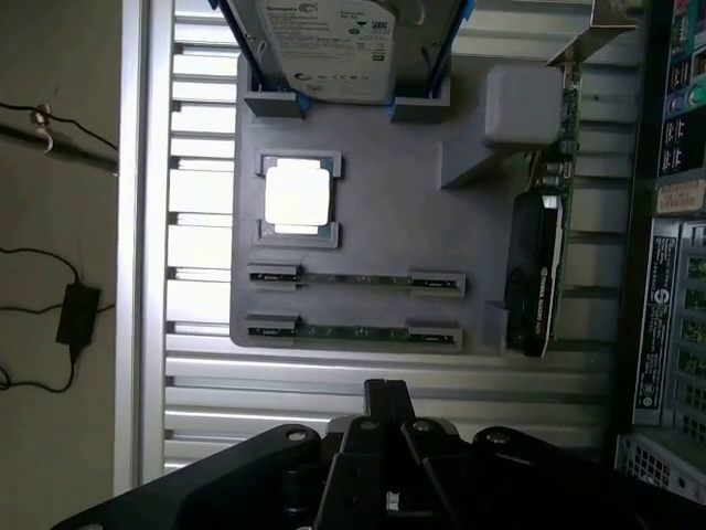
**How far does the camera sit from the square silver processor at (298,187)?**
around 11.3 inches

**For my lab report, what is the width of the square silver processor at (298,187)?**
around 1.7 inches

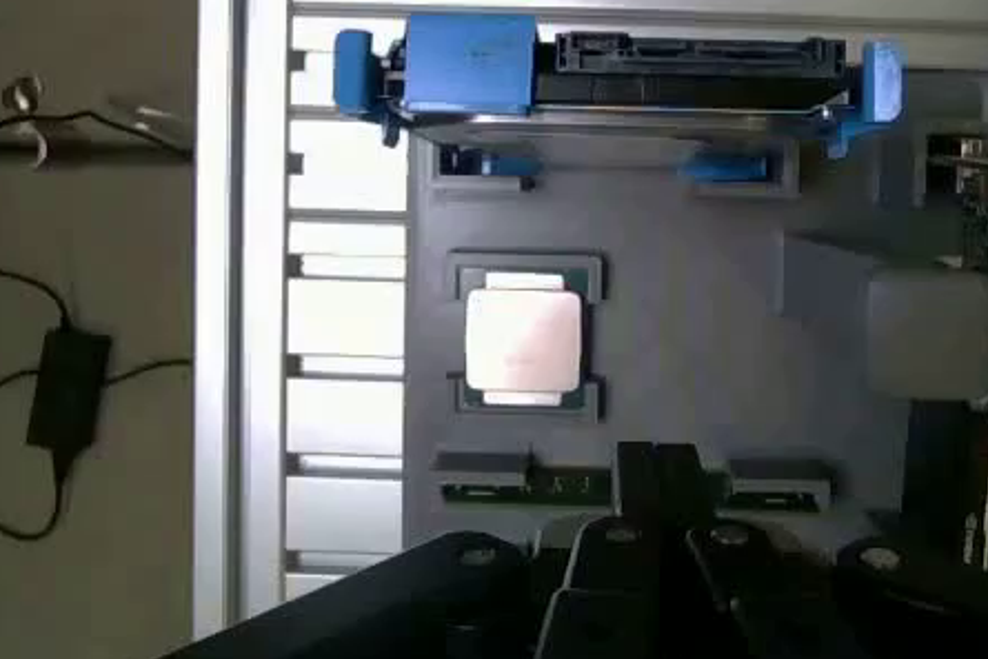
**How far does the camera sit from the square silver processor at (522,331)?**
around 12.6 inches

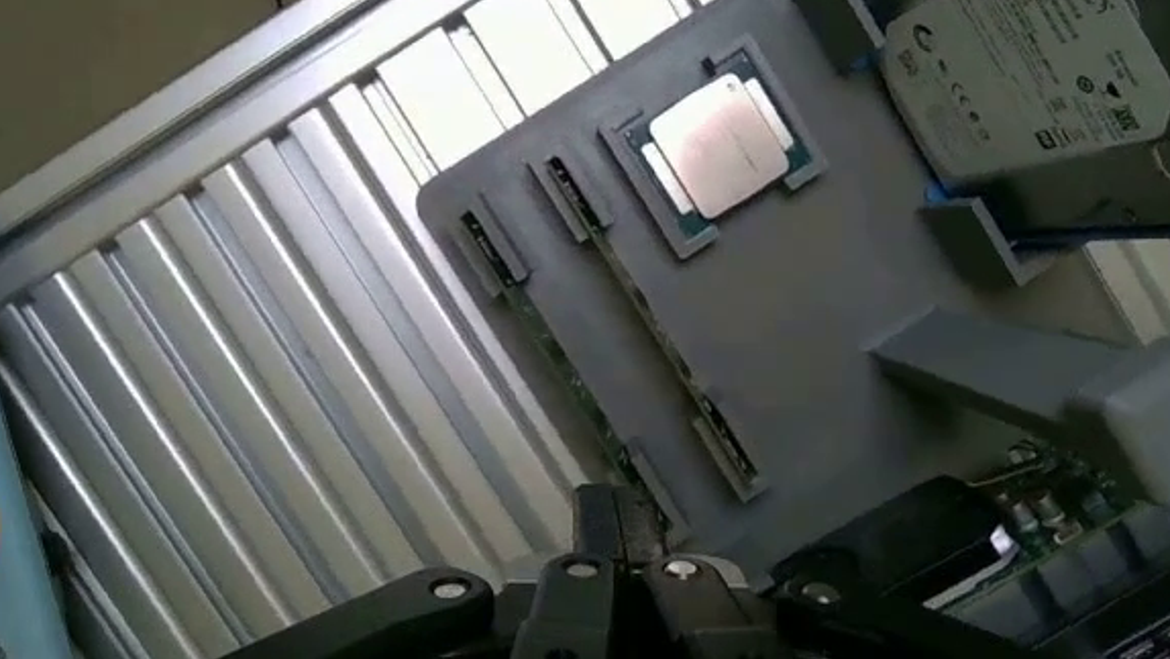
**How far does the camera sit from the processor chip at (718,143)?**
around 11.3 inches

